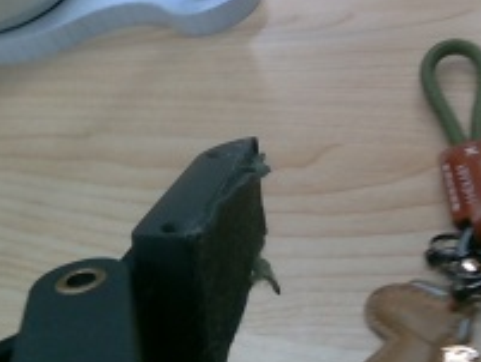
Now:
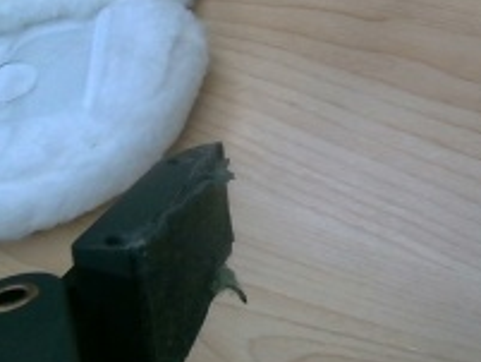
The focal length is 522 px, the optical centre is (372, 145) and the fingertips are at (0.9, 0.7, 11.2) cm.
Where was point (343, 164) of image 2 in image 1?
[32, 246]
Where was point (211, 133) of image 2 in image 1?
out of view
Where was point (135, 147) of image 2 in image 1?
out of view
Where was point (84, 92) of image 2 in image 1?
out of view
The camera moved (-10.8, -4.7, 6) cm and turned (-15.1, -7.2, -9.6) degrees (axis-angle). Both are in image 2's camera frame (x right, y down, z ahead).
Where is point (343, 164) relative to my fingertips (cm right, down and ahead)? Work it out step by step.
Same point in image 1: (32, 246)
Lens distortion: small
With the camera's turn undone = (32, 246) rotated by (15.1, 7.2, 9.6) degrees = (119, 57)
Disparity in x = 119 − 343 = -224 px
Pixels from centre = 119 − 372 = -253 px
Depth = (focal length × move right − pixels from centre × move ahead) ÷ disparity = (522 × (-10.8) − (-253) × 6) ÷ (-224) = (-5637.6 − (-1518)) ÷ (-224) = -4119.6 ÷ (-224) = 18.4 cm
Right of the camera = (x − centre x) × depth ÷ focal length = (343 − 372) × 18.4 ÷ 522 = -1.0 cm
Down from the camera = (y − centre y) × depth ÷ focal length = (164 − 145) × 18.4 ÷ 522 = 0.7 cm
From the fingertips = (right, down, depth) − fingertips = (-1.0, 0.7, 18.4) − (0.9, 0.7, 11.2) = (-1.9, 0.0, 7.2) cm
Between the fingers? no
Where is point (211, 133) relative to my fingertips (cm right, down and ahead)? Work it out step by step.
Same point in image 1: out of view, so can't triangulate
Depth by eye ≈ 20.0 cm
Right of the camera = (x − centre x) × depth ÷ focal length = (211 − 372) × 20.0 ÷ 522 = -6.2 cm
Down from the camera = (y − centre y) × depth ÷ focal length = (133 − 145) × 20.0 ÷ 522 = -0.5 cm
From the fingertips = (right, down, depth) − fingertips = (-6.2, -0.5, 20.0) − (0.9, 0.7, 11.2) = (-7.1, -1.2, 8.8) cm
Between the fingers? no
